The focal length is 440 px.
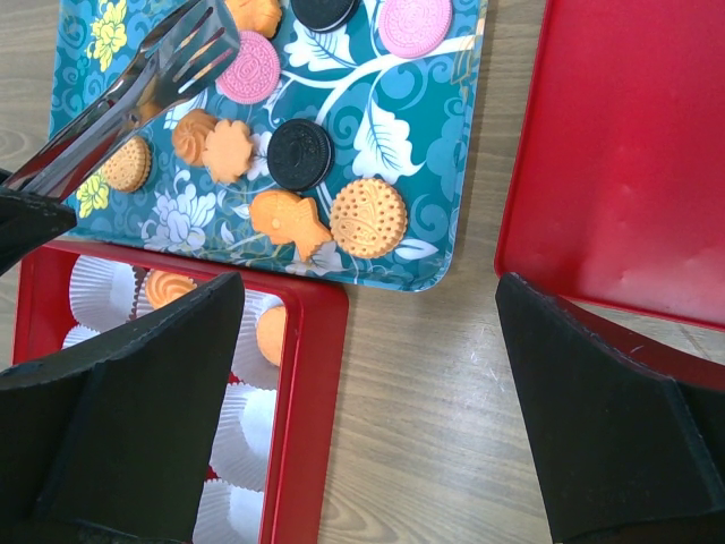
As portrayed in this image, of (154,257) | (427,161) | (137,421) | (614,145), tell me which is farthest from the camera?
(154,257)

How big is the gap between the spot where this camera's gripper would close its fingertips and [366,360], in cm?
13.7

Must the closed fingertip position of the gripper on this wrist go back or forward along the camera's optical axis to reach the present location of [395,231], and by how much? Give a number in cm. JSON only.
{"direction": "forward", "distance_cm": 10.8}

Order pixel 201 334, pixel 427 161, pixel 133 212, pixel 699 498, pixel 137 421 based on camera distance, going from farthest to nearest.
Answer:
pixel 133 212 → pixel 427 161 → pixel 201 334 → pixel 137 421 → pixel 699 498

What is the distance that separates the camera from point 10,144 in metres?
0.446

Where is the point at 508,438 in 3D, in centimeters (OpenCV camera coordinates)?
(7.8, 9.1, 24.6)

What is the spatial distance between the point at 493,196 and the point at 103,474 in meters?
0.222

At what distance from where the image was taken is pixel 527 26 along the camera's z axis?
240 mm

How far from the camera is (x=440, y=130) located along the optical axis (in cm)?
25.7

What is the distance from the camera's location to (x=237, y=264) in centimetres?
31.3

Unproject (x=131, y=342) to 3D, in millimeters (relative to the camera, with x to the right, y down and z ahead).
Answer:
(-49, 14, 92)

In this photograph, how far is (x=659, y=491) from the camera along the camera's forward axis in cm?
7.0

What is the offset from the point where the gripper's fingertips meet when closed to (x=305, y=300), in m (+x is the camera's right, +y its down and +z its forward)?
(-0.033, -0.003, 0.094)

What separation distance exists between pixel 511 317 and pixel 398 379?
0.141 metres

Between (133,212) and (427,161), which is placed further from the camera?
(133,212)

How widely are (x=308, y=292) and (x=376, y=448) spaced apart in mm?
110

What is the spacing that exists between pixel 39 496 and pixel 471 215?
8.93 inches

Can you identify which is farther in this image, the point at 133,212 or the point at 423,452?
the point at 133,212

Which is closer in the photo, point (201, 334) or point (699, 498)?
point (699, 498)

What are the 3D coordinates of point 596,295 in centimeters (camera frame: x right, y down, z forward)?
(11.7, 1.0, 22.6)

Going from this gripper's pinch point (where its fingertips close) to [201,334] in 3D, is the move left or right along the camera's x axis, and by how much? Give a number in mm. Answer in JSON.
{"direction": "left", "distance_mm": 44}

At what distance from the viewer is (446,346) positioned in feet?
0.852

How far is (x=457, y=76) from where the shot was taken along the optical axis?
0.830 feet

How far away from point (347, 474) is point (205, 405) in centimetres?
19.2

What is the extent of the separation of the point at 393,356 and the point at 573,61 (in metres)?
0.191

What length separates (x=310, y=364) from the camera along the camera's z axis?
0.826ft

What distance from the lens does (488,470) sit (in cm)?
25.0
